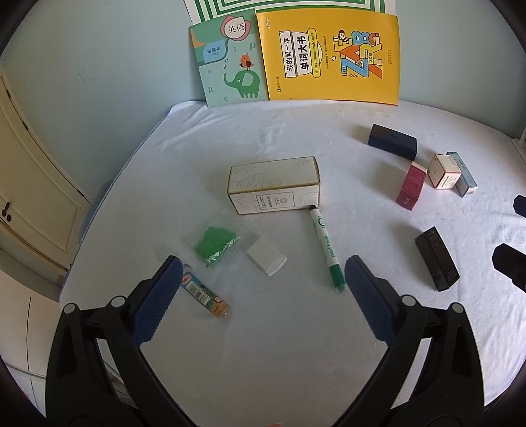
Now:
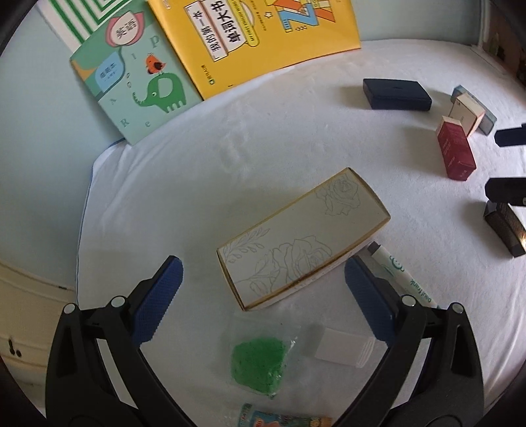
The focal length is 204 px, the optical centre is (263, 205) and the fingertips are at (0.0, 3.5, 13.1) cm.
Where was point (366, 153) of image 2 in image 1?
[343, 165]
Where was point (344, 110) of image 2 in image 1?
[348, 139]
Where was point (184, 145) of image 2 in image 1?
[243, 122]
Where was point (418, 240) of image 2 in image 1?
[347, 223]
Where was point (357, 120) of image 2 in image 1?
[352, 146]
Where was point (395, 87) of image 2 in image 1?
[392, 136]
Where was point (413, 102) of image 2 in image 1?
[399, 148]
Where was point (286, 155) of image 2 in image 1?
[296, 149]
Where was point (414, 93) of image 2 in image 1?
[405, 143]
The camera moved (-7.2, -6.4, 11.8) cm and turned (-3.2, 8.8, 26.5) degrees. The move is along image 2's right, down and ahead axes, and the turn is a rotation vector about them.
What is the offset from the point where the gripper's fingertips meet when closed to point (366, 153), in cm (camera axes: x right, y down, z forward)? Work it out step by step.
Same point in image 1: (343, 165)
Lens distortion: too large to triangulate
Depth by eye ~ 18.7 cm
Right of the camera ~ 10.6 cm
Down from the camera ~ -5.4 cm
Offset = (right, down, depth) - fingertips = (10.6, -5.4, 18.7) - (0.0, 3.5, 13.1) = (10.6, -8.9, 5.6) cm
If I closed now, would that point be between the fingertips? no
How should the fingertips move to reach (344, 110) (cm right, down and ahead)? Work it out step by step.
Same point in image 1: (348, 139)
Lens distortion: too large to triangulate
Depth by eye ~ 21.9 cm
Right of the camera ~ 10.0 cm
Down from the camera ~ -11.8 cm
Offset = (right, down, depth) - fingertips = (10.0, -11.8, 21.9) - (0.0, 3.5, 13.1) = (10.0, -15.3, 8.8) cm
If I closed now, would that point be between the fingertips? no
